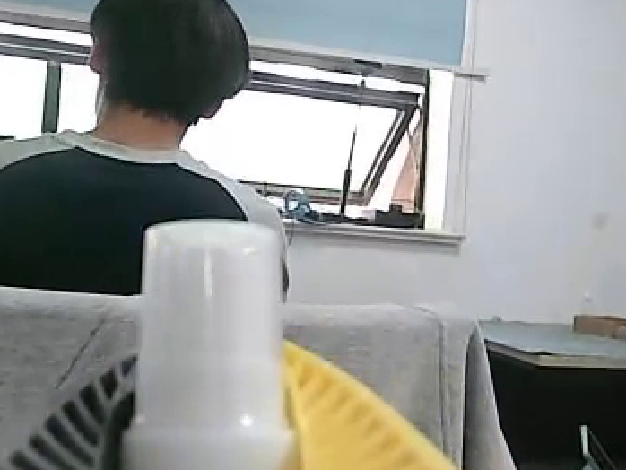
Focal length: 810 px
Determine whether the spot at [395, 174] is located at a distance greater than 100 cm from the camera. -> yes
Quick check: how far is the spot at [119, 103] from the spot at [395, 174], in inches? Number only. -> 59.8
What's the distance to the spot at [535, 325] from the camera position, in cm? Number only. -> 224.1
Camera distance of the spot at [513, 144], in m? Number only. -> 2.288
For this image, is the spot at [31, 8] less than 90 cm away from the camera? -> no
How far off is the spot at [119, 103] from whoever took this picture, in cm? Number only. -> 81.2
